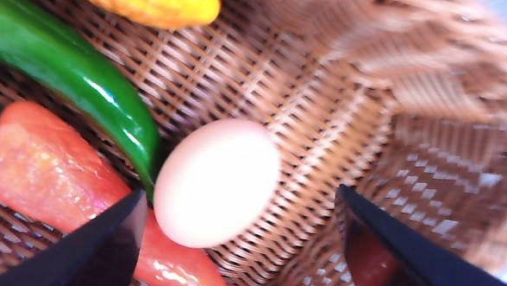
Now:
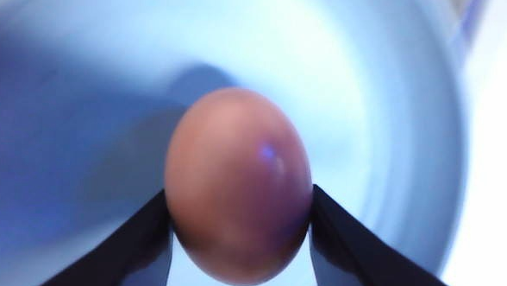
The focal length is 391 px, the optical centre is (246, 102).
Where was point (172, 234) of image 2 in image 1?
on the gripper
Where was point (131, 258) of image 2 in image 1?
on the gripper
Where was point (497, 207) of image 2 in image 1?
out of view
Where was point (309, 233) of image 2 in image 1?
on the gripper
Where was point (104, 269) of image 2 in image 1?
on the gripper
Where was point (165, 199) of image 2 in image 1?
on the gripper
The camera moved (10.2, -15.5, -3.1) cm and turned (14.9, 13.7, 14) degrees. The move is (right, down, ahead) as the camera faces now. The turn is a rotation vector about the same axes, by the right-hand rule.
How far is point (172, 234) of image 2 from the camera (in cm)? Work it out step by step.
Match in image 1: it moves with the camera, so can't triangulate
Depth by eye ≈ 11.2 cm
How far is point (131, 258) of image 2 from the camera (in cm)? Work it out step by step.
Match in image 1: it moves with the camera, so can't triangulate
Depth by eye ≈ 8.2 cm
